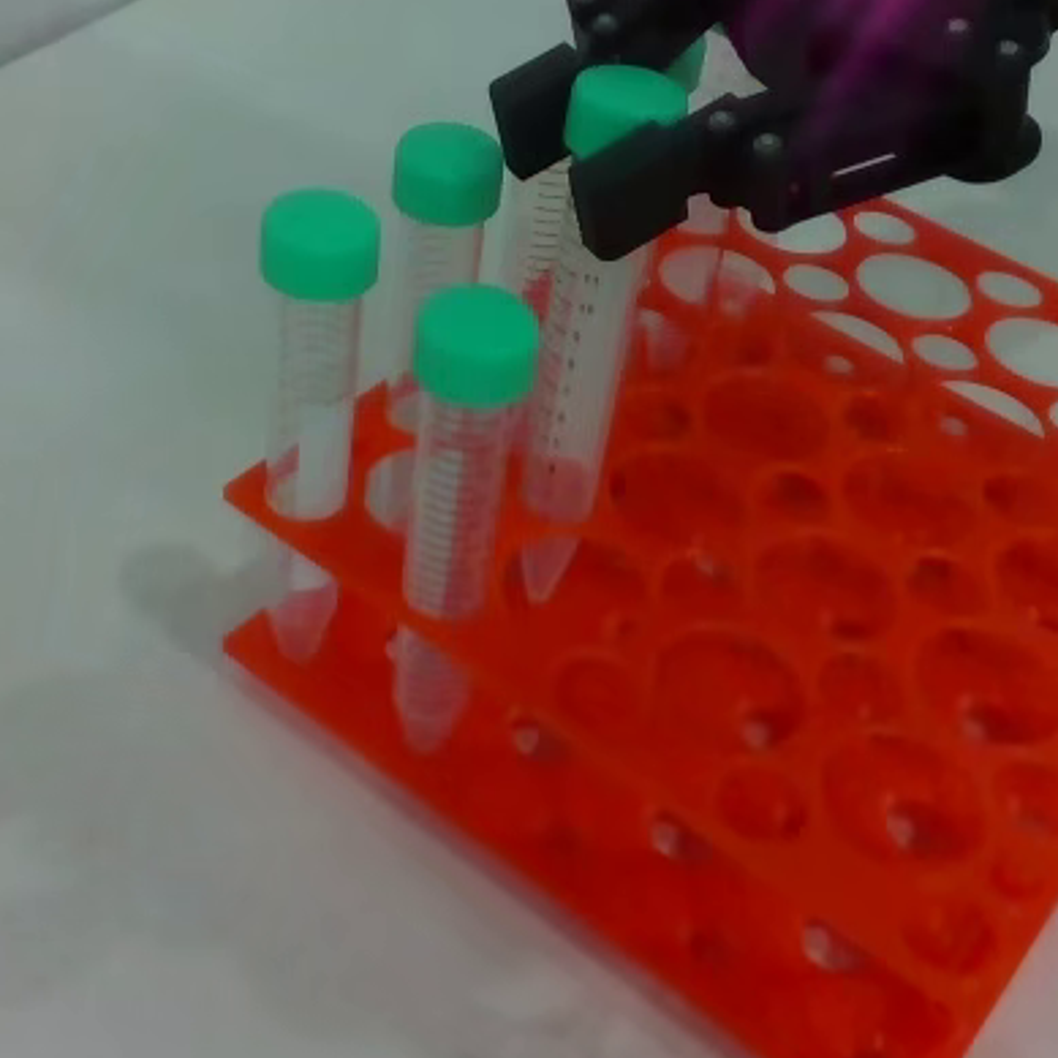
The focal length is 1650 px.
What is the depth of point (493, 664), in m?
0.295
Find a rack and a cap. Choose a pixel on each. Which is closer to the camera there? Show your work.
Rack: at (947, 708), depth ≈ 32.9 cm
Cap: at (621, 104), depth ≈ 27.6 cm
Depths: 27.6 < 32.9
Answer: cap
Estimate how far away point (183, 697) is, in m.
0.347
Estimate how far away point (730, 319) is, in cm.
40.2
